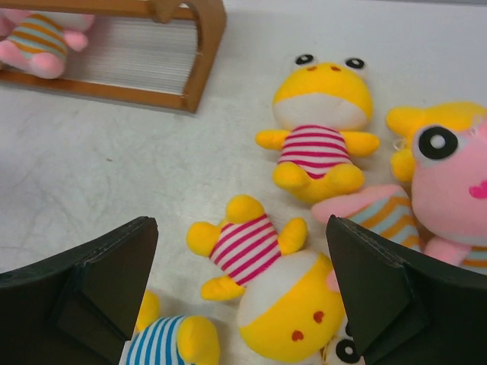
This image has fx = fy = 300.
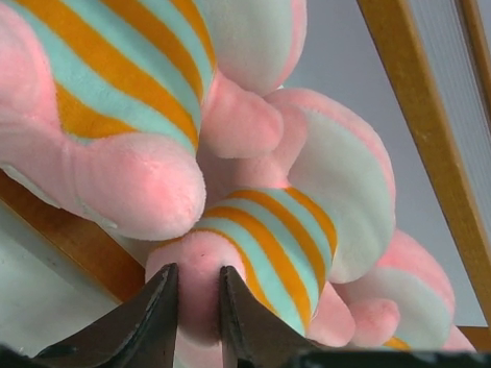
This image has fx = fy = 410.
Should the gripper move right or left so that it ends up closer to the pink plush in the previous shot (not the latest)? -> right
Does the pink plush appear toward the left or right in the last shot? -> left
